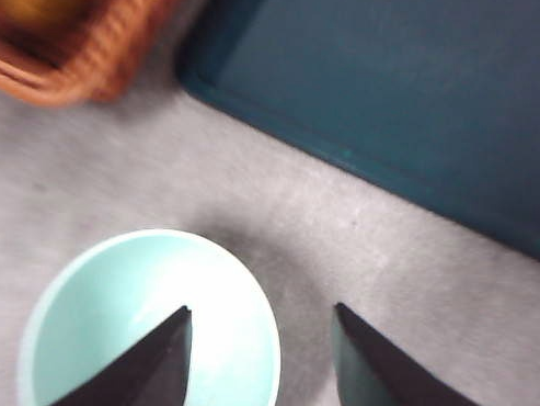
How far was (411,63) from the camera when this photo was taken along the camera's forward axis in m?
0.296

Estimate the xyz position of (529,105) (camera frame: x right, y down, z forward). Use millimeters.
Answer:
(144, -54, 279)

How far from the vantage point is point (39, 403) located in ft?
0.736

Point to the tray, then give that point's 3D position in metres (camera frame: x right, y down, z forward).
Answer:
(404,85), at (0.079, -0.069, 0.293)

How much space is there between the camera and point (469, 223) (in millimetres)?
265

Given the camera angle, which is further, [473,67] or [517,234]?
[473,67]

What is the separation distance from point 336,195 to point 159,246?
0.344ft

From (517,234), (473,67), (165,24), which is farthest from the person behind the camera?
(165,24)

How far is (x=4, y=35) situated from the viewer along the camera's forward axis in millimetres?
337

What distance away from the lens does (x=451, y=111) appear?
0.284 metres

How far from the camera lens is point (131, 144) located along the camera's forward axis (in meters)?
0.311

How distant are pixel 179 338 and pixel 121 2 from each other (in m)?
0.213

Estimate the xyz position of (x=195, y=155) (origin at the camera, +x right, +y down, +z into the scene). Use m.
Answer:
(-0.046, -0.029, 0.303)

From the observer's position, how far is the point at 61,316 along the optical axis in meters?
0.237

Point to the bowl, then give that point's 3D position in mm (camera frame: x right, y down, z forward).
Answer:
[119, 303], at (-80, 54, 264)

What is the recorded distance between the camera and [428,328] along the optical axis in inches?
10.16

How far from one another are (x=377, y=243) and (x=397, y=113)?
77 millimetres

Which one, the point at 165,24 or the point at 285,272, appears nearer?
the point at 285,272

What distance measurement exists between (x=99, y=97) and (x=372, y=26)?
6.88 inches
